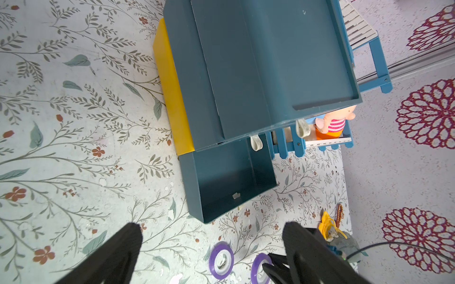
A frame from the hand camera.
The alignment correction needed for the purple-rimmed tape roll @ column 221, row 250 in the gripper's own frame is 1.1 centimetres to the right and 22.5 centimetres down.
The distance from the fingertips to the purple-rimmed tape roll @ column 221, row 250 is 25.6 centimetres.
